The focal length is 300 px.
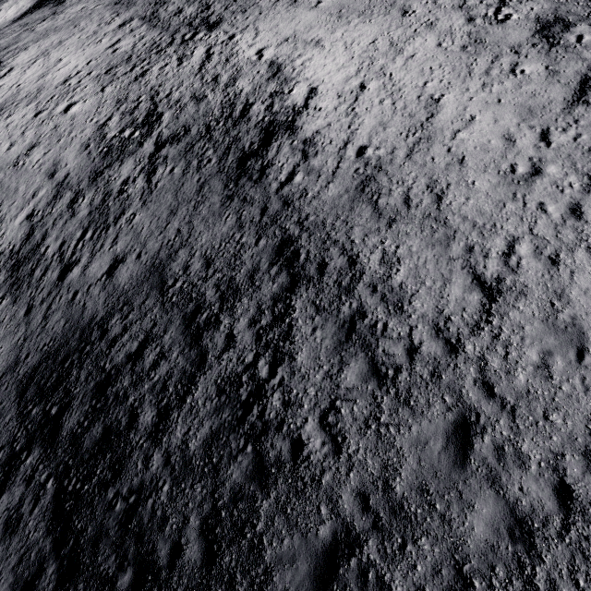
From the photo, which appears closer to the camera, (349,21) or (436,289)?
(436,289)

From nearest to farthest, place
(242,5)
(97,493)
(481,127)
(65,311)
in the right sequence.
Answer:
(97,493) → (481,127) → (65,311) → (242,5)

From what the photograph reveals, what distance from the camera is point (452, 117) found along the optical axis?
43.1 ft

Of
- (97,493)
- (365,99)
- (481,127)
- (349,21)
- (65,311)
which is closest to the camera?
(97,493)

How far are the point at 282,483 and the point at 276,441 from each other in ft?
3.26

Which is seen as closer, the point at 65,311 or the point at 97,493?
the point at 97,493

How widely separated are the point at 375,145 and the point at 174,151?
11052mm

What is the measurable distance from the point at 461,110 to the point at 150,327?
16.3 m

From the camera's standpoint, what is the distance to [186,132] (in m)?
17.4

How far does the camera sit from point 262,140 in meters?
15.2

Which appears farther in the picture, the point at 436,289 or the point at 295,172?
the point at 295,172

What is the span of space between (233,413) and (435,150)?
12.7m

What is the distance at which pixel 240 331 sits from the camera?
10234mm

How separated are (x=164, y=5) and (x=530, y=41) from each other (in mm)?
36741

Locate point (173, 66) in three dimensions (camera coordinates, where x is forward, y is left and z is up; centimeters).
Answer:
(2273, 941, 1758)

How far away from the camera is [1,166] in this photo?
20.8 m

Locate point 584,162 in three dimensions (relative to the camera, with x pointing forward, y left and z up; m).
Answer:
(10.43, -10.19, 4.68)

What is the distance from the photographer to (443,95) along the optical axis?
1412 cm

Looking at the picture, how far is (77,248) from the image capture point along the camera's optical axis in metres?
15.0

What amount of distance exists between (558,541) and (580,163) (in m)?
11.6

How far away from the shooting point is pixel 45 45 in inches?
1319

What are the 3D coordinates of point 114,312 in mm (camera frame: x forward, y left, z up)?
(12391, 7609, -716)

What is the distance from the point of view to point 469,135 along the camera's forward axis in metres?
12.3
